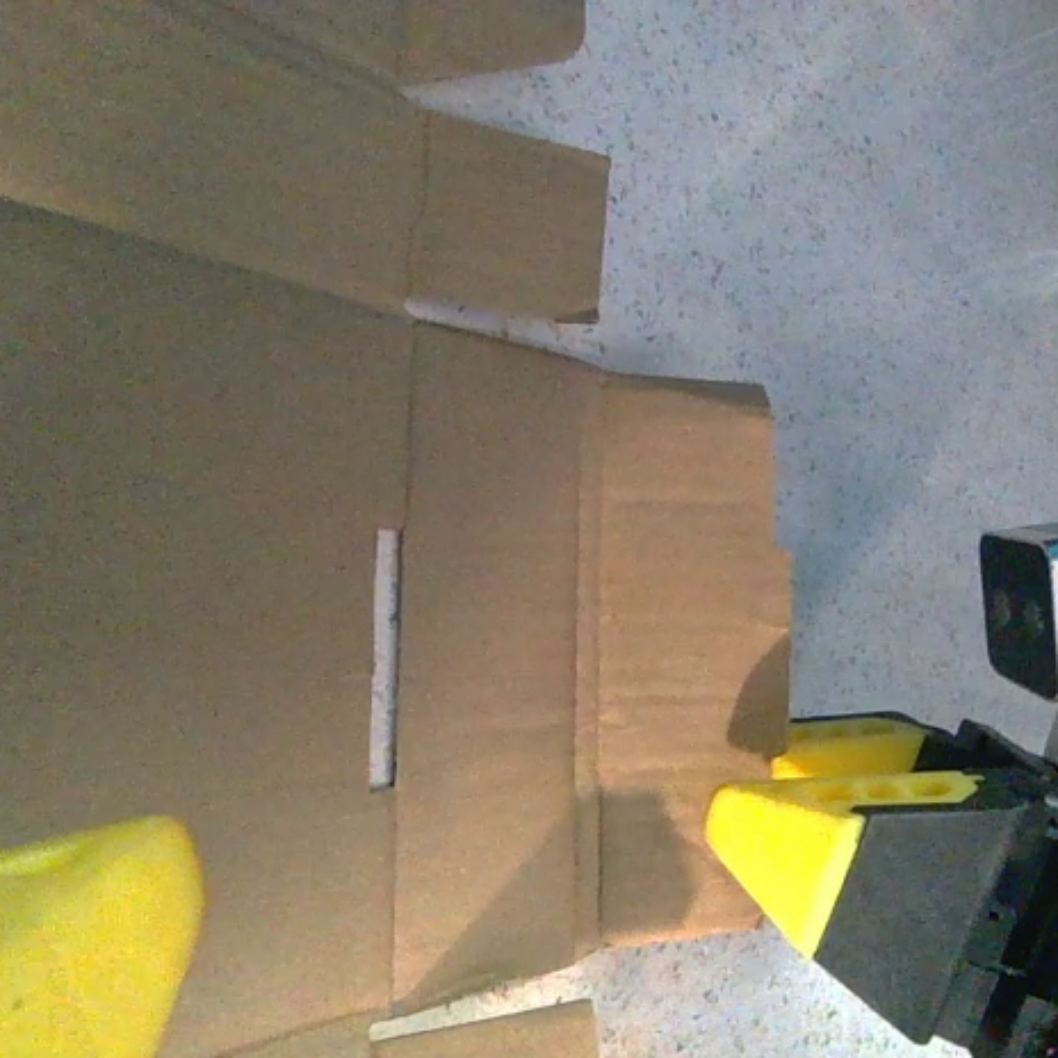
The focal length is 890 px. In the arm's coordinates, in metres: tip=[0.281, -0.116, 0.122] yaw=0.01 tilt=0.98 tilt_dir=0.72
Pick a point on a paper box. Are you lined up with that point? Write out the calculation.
Paper box: at (192, 502)
Going straight down, the gripper lands at: (200, 764)
Error right in the picture: about -0.003 m
Error up in the picture: about 0.050 m
Picture right, in the arm's axes = (cos(yaw), sin(yaw)) = (cos(0.01), sin(0.01)) = (1.000, 0.010)
Picture up, in the arm's axes = (-sin(yaw), cos(yaw)) = (-0.010, 1.000)
Move = error right * picture right + error up * picture up = -0.003 * (1.000, 0.010) + 0.050 * (-0.010, 1.000) = (-0.004, 0.050) m
Goal = tip + move = (0.281, -0.116) + (-0.004, 0.050) = (0.277, -0.066) m
Distance to move = sqrt((-0.004)^2 + 0.050^2) = 0.050 m
Lined up (within 0.02 m)? 0.050 >= 0.02, so no
